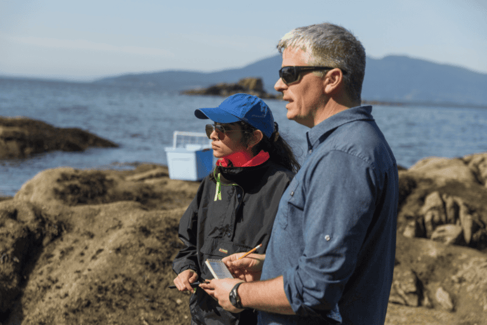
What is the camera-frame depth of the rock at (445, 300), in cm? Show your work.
Opposite edges: (436, 289), (452, 310)
Real size across the line of sight: about 30.6 cm
Size in the image = sqrt((452 - 436)^2 + (310 - 289)^2) = 26 px
Focal length: about 400 px
Distance from the camera = focal length * real size / size in the image = 400 * 30.6 / 26 = 470.8 cm
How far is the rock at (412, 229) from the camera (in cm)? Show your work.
Opposite edges: (402, 232), (424, 232)
Real size across the line of sight: about 33.3 cm
Size in the image = 424 - 402 = 22 px
Distance from the camera = focal length * real size / size in the image = 400 * 33.3 / 22 = 605.5 cm
